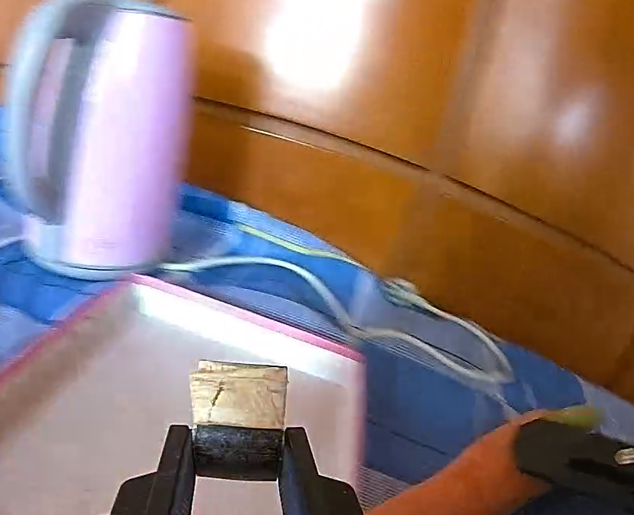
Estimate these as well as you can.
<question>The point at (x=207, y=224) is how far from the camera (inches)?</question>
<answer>about 22.3 inches</answer>
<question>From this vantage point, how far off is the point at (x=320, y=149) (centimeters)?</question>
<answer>about 56.1 centimeters</answer>
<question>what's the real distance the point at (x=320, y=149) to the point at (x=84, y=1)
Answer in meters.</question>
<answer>about 0.335 meters</answer>
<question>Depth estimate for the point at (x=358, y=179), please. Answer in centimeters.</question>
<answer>about 56.8 centimeters</answer>
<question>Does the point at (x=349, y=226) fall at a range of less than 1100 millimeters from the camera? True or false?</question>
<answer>true</answer>
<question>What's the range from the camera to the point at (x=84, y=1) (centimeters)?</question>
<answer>about 27.5 centimeters</answer>
